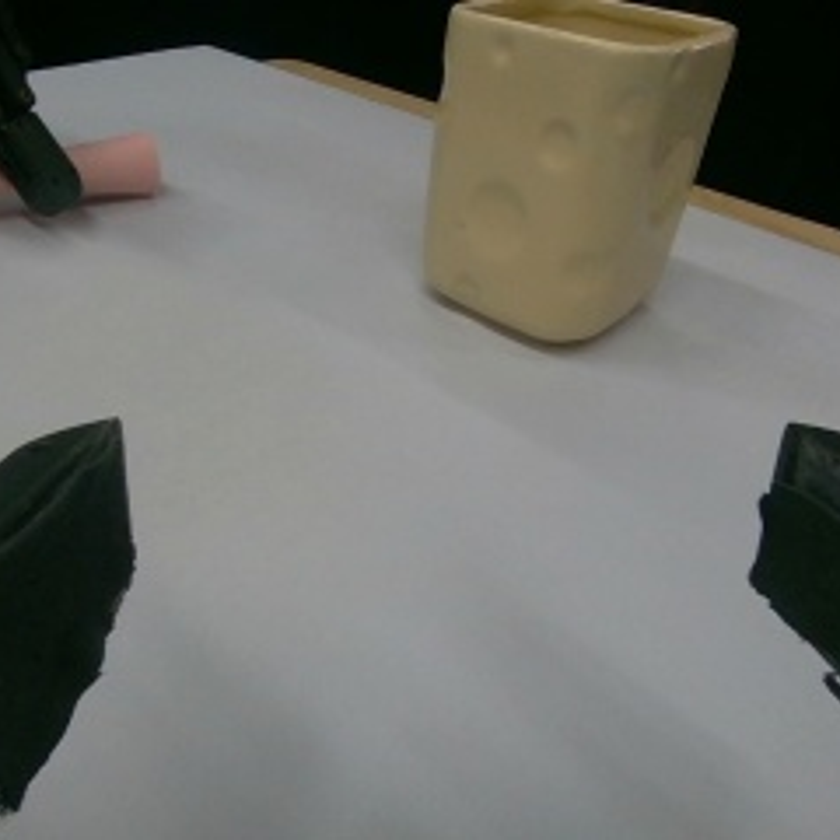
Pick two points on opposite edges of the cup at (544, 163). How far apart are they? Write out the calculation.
True span ≈ 9.6 cm
Opposite edges: (435, 143), (686, 191)
Span in pixels = √((686 − 435)² + (191 − 143)²) = 256 px
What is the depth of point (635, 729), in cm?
17.0
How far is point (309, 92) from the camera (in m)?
0.567
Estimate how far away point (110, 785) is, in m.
0.154
